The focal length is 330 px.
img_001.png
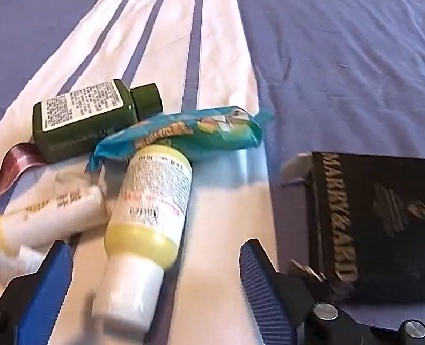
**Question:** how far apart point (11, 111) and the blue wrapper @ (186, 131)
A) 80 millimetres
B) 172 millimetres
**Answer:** B

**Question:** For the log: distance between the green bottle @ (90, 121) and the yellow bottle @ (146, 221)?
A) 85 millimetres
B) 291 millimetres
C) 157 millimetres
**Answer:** A

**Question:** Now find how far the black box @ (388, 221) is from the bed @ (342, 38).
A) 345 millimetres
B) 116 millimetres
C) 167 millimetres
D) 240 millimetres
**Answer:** D

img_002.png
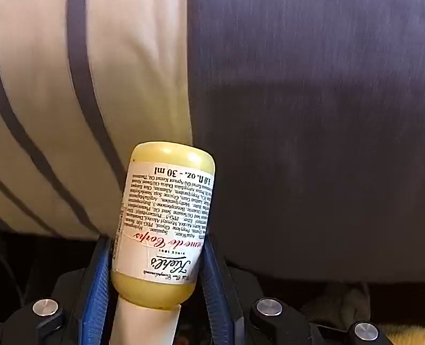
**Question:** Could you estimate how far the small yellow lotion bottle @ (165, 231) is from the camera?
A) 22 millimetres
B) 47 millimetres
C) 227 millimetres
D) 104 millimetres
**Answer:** D

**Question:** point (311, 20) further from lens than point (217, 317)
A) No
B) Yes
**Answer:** B

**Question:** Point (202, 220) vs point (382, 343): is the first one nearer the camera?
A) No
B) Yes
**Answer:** A

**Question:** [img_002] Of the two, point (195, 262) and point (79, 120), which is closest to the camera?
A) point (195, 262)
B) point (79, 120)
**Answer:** A

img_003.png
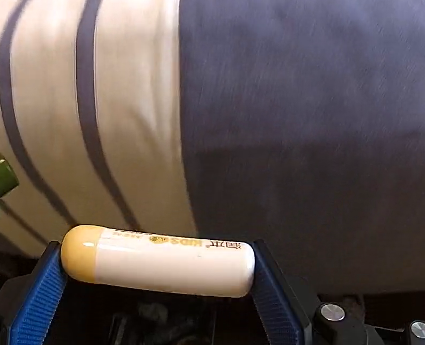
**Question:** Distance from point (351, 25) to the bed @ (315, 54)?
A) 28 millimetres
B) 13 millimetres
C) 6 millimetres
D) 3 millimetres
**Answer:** A

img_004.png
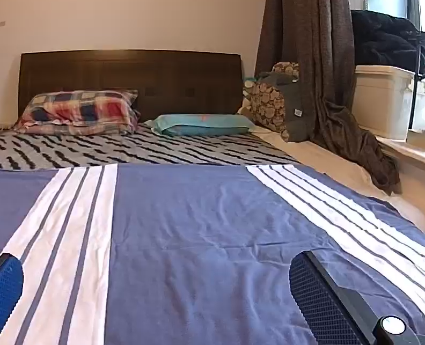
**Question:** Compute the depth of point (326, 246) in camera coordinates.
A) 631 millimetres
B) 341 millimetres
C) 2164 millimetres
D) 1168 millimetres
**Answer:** A

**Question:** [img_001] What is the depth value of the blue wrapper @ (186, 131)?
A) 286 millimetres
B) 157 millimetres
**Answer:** B

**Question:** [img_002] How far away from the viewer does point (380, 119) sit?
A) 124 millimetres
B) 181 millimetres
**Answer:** A

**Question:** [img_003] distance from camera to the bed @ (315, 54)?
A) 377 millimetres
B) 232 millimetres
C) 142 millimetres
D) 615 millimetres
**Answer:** C

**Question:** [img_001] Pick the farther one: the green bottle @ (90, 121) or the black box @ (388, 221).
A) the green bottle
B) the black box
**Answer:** A

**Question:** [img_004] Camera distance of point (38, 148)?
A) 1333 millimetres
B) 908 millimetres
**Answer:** A

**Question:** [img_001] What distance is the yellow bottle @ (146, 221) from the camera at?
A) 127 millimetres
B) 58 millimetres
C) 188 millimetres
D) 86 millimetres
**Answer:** A

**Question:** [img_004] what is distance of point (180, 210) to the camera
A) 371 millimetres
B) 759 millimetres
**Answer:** B

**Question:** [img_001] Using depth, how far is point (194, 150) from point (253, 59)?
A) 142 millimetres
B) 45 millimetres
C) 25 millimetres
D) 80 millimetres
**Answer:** A

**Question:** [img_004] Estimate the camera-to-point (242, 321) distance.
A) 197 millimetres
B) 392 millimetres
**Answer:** B

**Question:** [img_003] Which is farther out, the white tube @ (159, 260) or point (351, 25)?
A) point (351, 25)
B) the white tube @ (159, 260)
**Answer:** A

